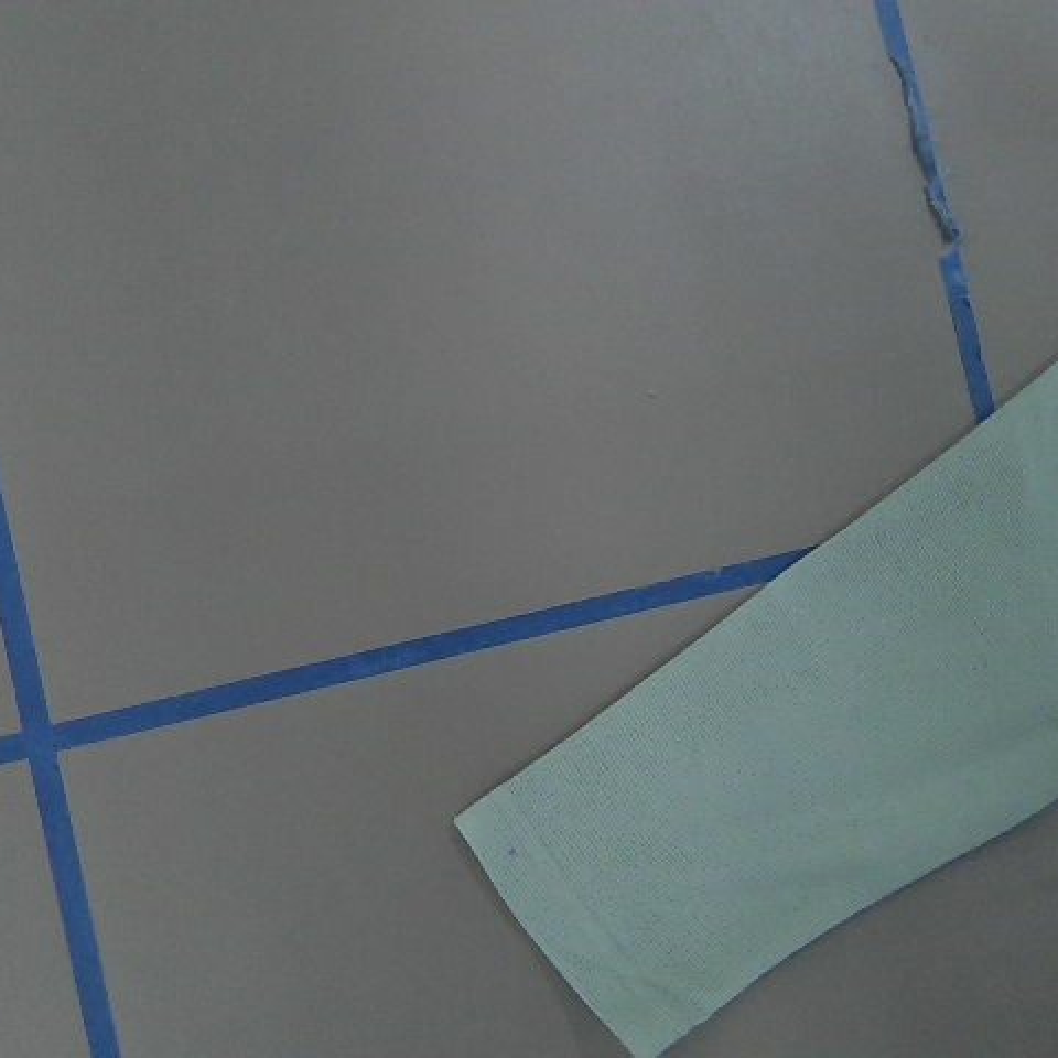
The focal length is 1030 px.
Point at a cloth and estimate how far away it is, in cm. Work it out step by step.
Location: (990, 633)
Opposite edges: (824, 544), (1030, 814)
Span in pixels = sqrt((1030 - 824)^2 + (814 - 544)^2) = 340 px
Physical span: about 14.3 cm
Distance from the camera = focal length * physical span / span in pixels = 1030 * 14.3 / 340 = 43.3 cm
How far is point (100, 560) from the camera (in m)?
0.382
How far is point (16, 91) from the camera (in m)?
0.387
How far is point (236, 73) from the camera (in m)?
0.400
